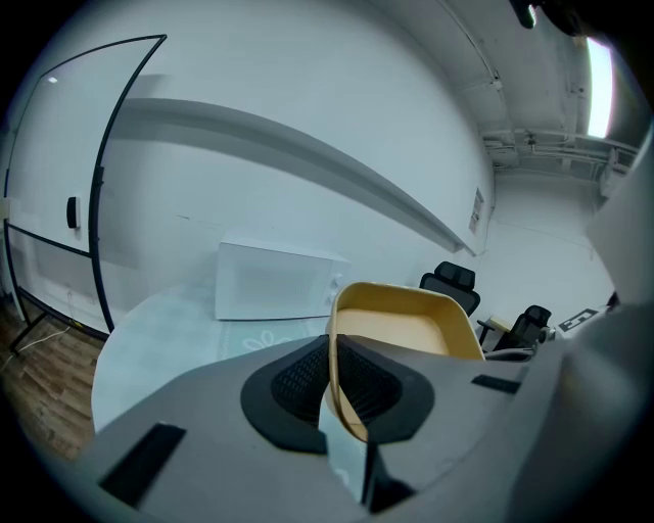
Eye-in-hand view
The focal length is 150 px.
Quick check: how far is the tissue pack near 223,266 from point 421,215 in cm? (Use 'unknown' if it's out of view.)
unknown

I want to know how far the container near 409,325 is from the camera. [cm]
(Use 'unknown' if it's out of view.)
15.6 centimetres

